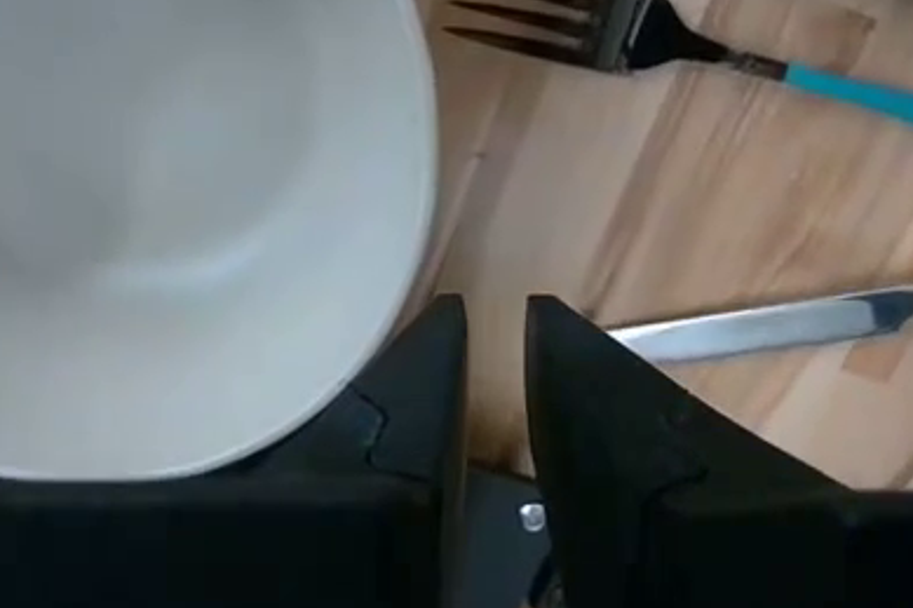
The lateral offset of the white bowl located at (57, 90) from the gripper fingertips is 11.6 cm to the left.
Moving straight along its axis, the tool tip reaches the level of the white bowl after 11.3 cm.
To face the white bowl head-on, the arm should shift in its camera frame up.
